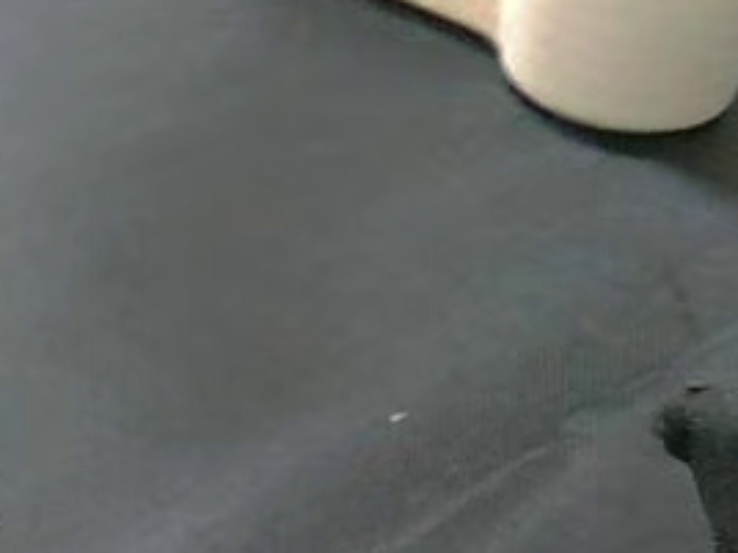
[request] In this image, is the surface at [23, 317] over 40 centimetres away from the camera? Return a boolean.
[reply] False
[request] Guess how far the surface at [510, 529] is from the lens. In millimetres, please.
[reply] Around 181 millimetres
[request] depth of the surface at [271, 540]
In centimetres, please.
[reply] Around 17.4 centimetres
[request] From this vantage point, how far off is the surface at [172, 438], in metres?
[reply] Around 0.189 metres
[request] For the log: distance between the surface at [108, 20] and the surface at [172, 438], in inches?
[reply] Around 6.2 inches
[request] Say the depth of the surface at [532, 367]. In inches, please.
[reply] Around 8.3 inches
